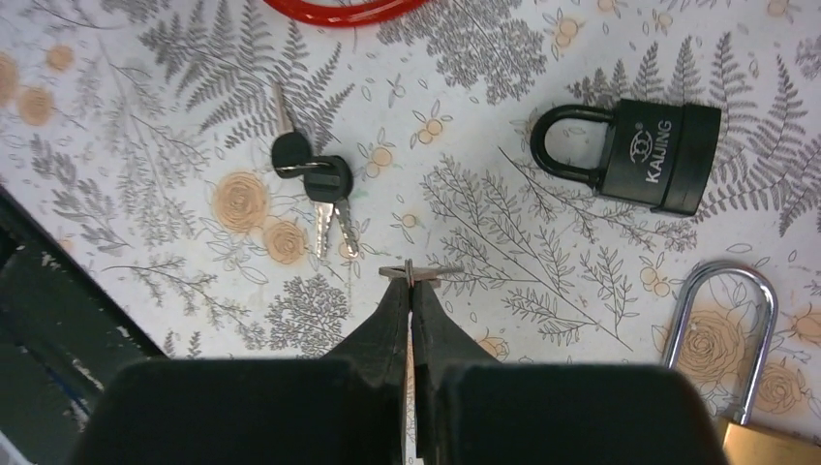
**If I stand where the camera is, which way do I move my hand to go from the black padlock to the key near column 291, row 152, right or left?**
Left

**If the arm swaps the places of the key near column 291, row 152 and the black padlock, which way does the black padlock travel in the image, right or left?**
Left

